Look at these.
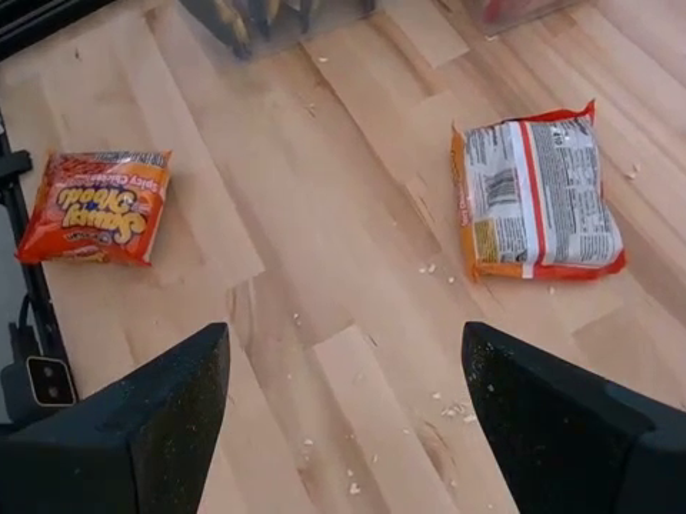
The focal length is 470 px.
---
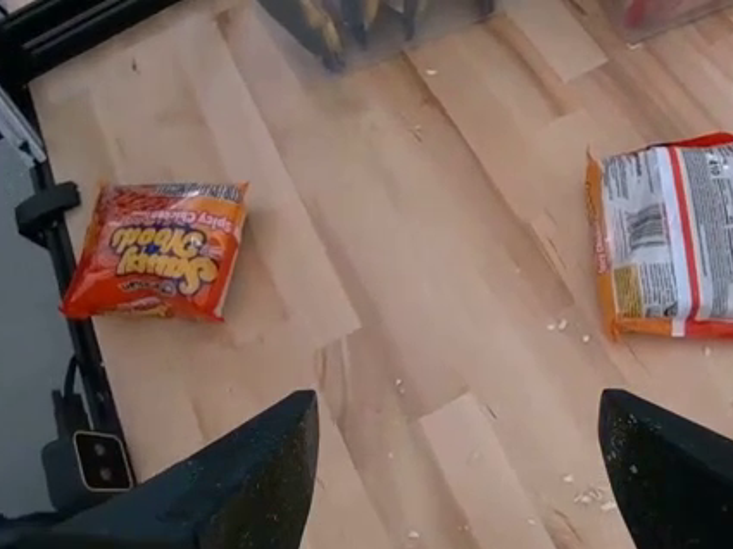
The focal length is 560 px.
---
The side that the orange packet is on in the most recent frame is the left.
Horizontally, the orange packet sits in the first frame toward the left.
